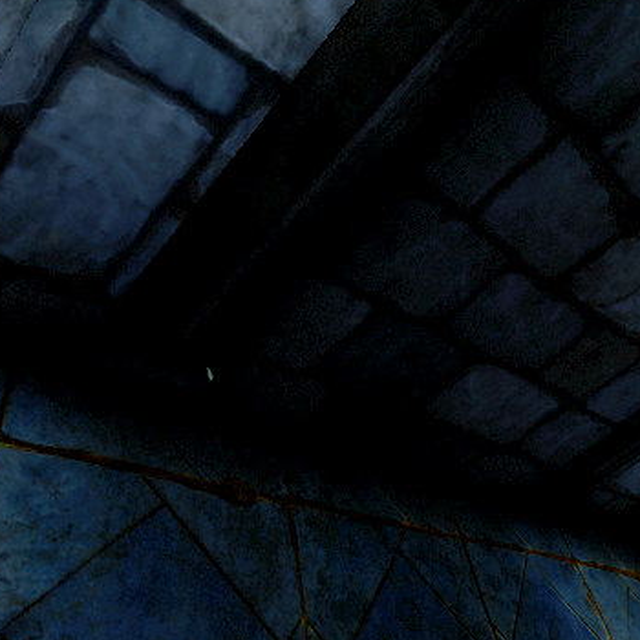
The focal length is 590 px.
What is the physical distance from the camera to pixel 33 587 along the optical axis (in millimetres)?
1661

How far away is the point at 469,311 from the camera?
7.57ft

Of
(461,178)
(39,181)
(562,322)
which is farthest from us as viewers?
(562,322)

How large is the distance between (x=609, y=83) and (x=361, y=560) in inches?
78.4

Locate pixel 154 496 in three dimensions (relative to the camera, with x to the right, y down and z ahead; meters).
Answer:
(-0.52, 0.56, 2.04)

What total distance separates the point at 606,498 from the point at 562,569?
72cm

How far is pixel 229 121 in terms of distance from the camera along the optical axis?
1.61 m

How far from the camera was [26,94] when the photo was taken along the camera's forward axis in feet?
4.89

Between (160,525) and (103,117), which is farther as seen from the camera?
(160,525)

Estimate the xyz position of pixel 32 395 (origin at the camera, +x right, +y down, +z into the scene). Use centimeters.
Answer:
(-90, 22, 200)

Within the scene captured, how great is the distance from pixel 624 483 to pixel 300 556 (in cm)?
253

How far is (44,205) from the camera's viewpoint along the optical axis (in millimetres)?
1710

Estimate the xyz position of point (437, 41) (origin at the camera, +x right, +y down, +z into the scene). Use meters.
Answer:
(0.33, -0.78, 1.54)

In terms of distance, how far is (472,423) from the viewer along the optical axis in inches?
114

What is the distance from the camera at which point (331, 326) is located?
2.25 metres

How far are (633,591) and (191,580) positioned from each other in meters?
3.22

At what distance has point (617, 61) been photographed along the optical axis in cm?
162

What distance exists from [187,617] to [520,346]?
162cm

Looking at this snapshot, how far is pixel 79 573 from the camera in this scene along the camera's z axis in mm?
1752

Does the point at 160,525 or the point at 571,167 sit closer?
the point at 571,167

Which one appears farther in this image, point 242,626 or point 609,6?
point 242,626

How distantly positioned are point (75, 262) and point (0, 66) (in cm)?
61

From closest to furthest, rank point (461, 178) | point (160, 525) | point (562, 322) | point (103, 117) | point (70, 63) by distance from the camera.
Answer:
point (70, 63) < point (103, 117) < point (461, 178) < point (160, 525) < point (562, 322)
